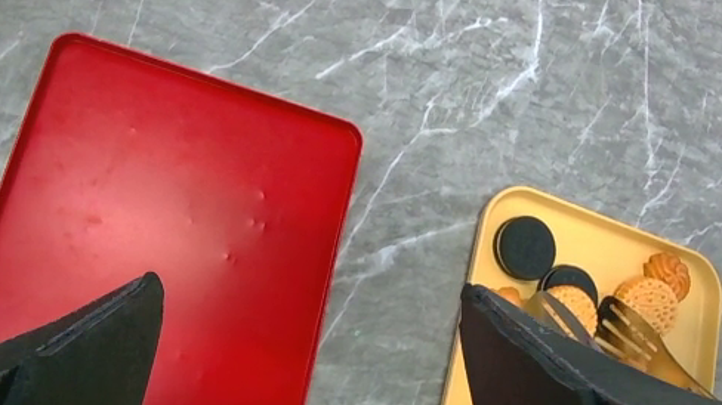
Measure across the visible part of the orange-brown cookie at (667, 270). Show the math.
True size ≈ 3.9 cm
Endpoints: (649, 257), (690, 287)
Size in pixels = √((690 − 649)² + (287 − 257)²) = 51 px
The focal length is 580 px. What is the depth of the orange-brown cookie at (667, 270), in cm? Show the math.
Depth = focal length × true size / size in pixels = 580 × 3.9 / 51 = 44.4 cm
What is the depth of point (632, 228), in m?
0.44
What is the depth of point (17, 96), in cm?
33.8
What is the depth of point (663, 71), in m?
0.49
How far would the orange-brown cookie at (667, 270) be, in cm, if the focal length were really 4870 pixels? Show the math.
Depth = focal length × true size / size in pixels = 4870 × 3.9 / 51 = 372.4 cm
